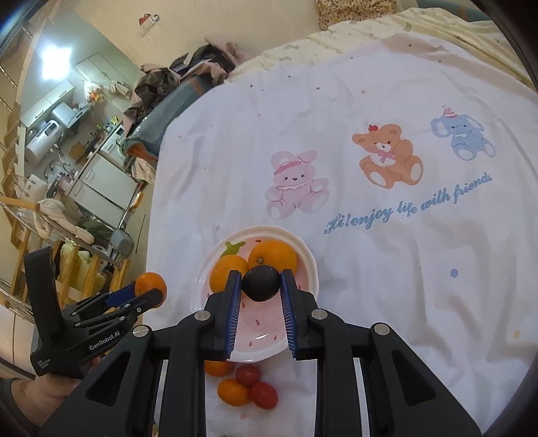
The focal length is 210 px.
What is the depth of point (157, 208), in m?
0.465
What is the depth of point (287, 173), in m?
0.357
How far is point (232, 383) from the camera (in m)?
0.195
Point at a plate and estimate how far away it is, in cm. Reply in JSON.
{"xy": [260, 339], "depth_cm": 23.6}
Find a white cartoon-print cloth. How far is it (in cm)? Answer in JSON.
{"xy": [396, 154], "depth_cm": 25.3}
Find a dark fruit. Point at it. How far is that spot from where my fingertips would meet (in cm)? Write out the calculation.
Where the fingertips would meet: pixel (262, 281), depth: about 12.9 cm
Dark fruit: pixel (262, 279), depth: about 11.8 cm
Ahead = object depth - fingertip depth = 11.8 - 12.9 = -1.1 cm
Right of the fingertips: about 0.0 cm
Down from the fingertips: about -0.4 cm
Straight-line distance = sqrt(ahead^2 + right^2 + down^2) = sqrt((-1.1)^2 + 0.0^2 + (-0.4)^2) = 1.2 cm
